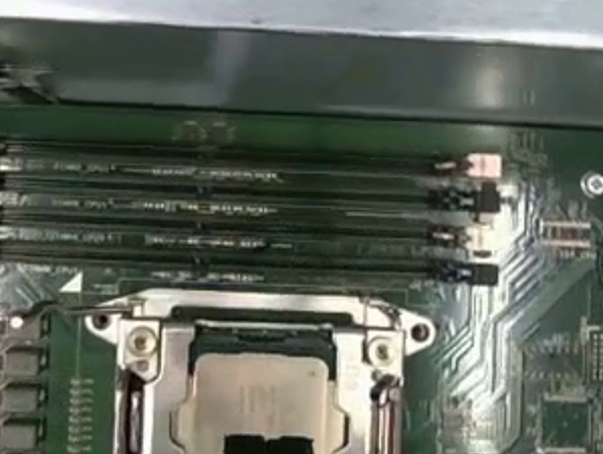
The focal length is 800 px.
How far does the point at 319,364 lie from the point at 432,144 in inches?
2.85

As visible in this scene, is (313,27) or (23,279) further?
(23,279)

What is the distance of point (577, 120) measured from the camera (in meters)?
0.235

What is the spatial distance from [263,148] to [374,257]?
0.046m

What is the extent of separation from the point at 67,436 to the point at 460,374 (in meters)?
0.117

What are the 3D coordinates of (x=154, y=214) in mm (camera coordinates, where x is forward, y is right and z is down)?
(232, -43, -4)

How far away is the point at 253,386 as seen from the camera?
0.231 m

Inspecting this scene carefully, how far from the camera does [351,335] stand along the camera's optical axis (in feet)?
0.773

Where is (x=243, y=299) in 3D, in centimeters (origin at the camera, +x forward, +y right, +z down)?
(23.6, -1.7, 2.1)

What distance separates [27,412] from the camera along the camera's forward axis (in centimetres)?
22.9

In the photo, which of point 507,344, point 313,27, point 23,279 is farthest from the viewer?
point 507,344

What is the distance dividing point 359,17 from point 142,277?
0.158 metres

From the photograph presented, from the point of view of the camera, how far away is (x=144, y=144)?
0.231 meters

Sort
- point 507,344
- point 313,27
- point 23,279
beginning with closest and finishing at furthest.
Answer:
point 313,27, point 23,279, point 507,344

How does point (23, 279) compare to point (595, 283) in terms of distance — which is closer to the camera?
point (23, 279)

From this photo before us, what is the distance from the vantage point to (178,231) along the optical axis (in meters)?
0.233

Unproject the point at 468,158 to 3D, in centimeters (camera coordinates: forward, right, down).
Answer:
(23.0, 4.6, -2.0)

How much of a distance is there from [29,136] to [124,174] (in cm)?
3.0

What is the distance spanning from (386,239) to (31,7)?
0.168m

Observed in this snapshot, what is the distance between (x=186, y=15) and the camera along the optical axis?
0.087 meters

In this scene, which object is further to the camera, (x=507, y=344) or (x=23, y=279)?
(x=507, y=344)

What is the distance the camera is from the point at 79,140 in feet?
0.750

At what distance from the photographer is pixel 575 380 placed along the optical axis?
253mm
